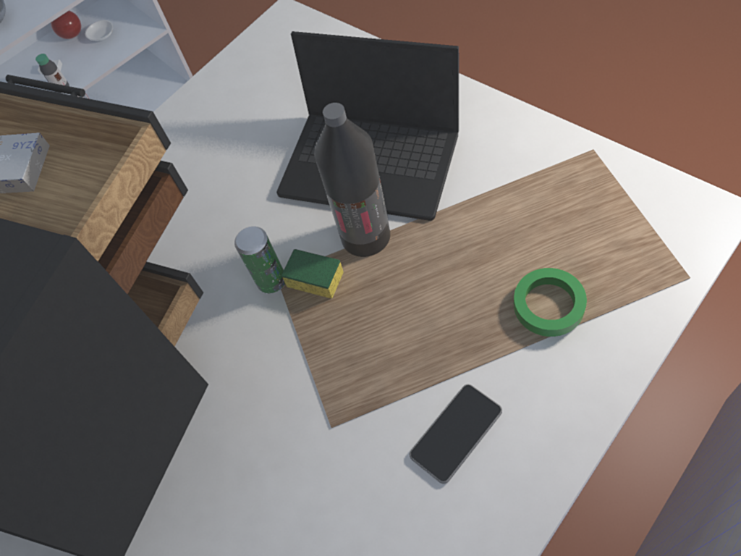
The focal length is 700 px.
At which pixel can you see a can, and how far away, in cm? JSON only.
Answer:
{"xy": [260, 259], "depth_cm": 109.7}

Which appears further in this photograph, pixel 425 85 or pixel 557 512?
pixel 425 85

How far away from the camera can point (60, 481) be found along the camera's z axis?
32.62 inches

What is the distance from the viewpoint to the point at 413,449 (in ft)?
3.338

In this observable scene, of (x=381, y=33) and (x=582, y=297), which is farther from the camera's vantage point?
(x=381, y=33)

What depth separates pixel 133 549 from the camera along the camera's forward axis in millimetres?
1008

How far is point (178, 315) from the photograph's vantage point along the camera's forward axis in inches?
41.01

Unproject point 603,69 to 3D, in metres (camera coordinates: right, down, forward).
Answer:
(0.762, -0.679, 2.273)

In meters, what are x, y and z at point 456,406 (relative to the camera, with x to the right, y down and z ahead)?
(0.129, 0.192, 1.041)

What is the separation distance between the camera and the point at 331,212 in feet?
4.148

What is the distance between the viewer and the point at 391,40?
118.4 centimetres

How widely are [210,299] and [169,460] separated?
28.2cm

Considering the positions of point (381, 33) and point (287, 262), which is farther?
point (381, 33)

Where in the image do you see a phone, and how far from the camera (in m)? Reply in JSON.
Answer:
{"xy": [455, 434], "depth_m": 1.020}

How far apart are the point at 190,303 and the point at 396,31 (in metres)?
1.744

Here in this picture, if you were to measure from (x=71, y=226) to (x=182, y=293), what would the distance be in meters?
0.211

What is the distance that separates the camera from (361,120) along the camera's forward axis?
53.01 inches

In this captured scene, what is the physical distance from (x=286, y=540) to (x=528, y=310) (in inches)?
19.52

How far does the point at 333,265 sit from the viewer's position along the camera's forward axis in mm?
1155
